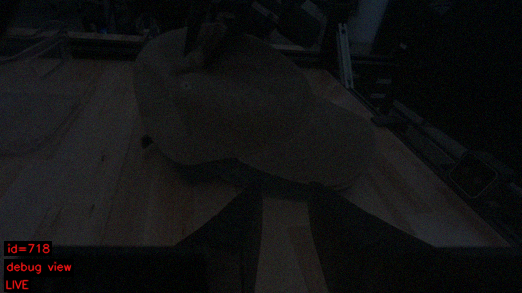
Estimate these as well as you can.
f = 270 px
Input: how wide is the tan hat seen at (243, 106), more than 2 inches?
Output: Yes.
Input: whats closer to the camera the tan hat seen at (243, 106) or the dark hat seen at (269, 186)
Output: tan hat
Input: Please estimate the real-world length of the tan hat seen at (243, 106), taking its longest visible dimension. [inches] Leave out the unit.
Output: 10.4
